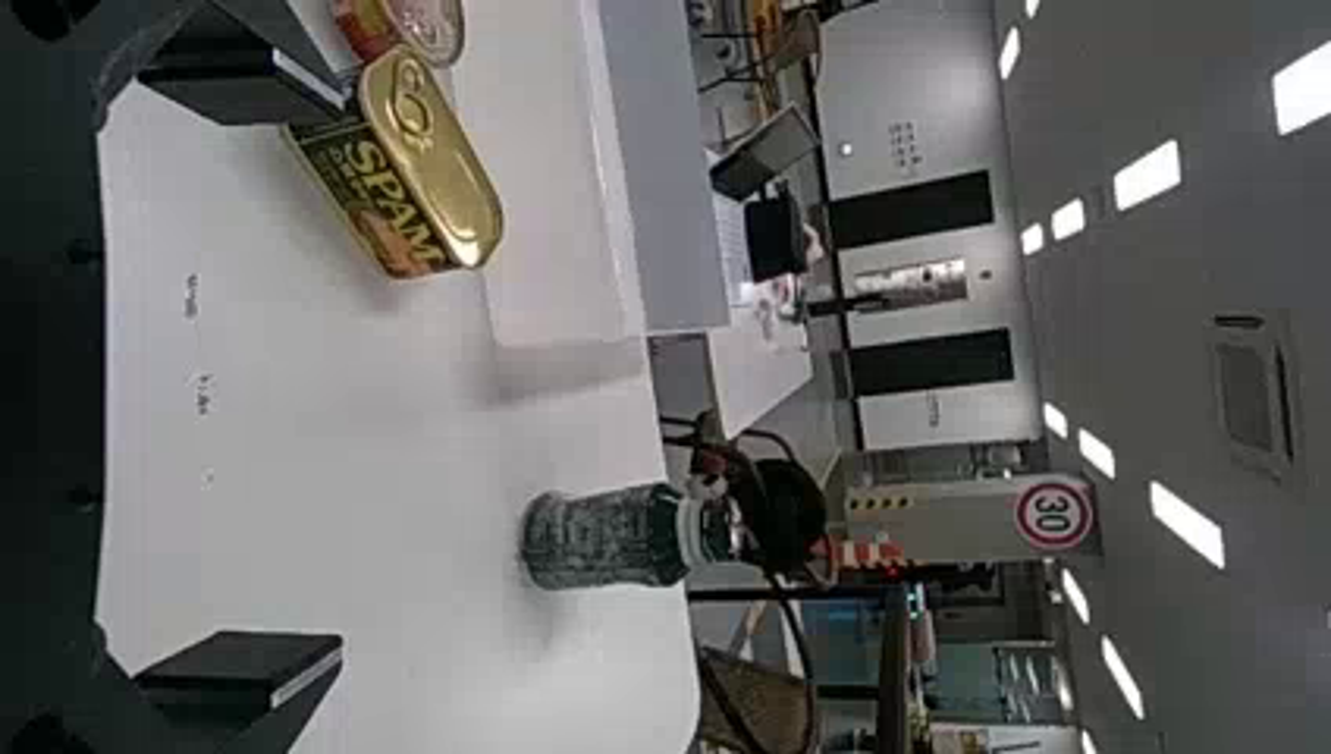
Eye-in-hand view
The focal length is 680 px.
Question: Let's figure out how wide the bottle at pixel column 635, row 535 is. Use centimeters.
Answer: My estimate is 5.5 centimeters.

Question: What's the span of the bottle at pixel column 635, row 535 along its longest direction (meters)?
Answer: Best guess, 0.135 meters.

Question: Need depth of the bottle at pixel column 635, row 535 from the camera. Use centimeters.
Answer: 40.8 centimeters from the camera.

